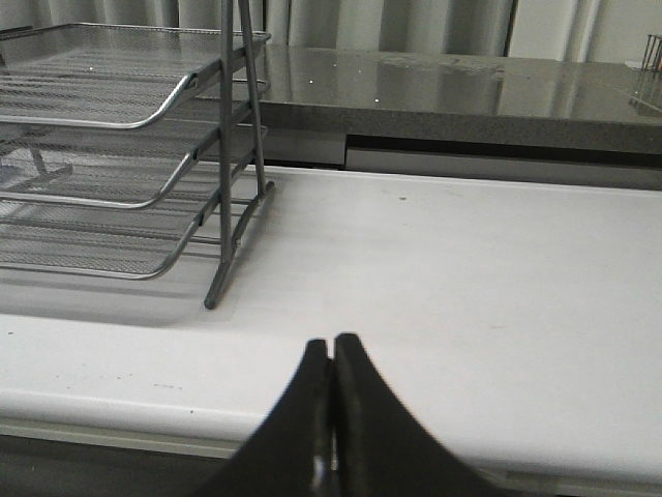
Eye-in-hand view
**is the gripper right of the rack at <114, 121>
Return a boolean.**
True

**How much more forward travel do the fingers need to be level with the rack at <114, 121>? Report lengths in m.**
Around 0.274 metres forward.

